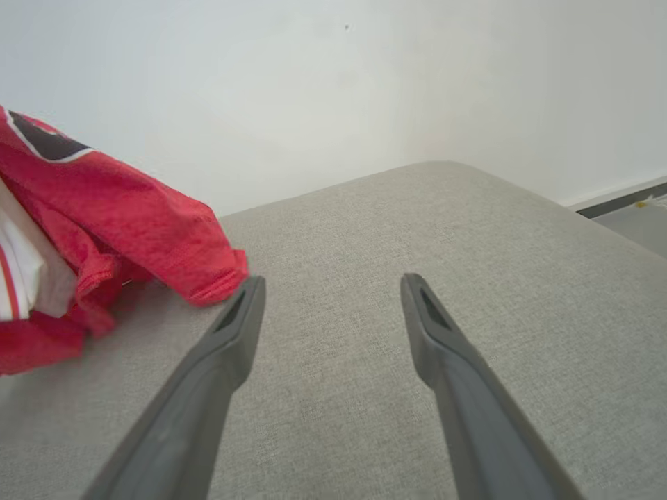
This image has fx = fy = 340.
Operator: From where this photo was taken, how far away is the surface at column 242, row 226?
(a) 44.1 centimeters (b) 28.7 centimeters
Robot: a
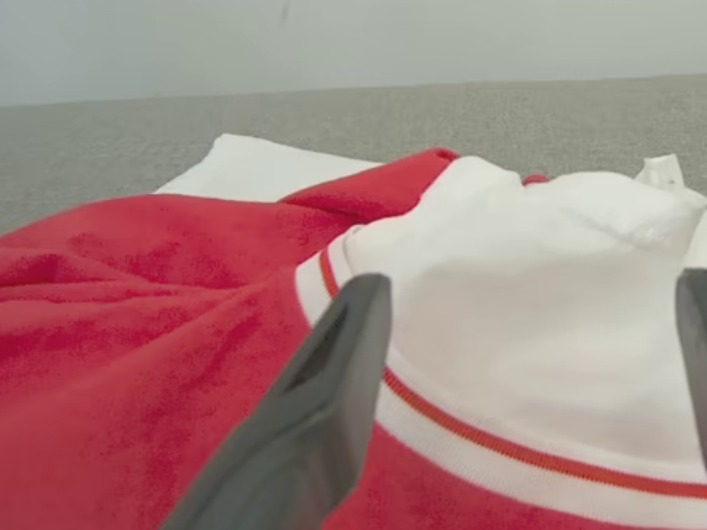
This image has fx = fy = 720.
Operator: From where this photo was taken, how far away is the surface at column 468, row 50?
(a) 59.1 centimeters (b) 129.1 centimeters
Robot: a
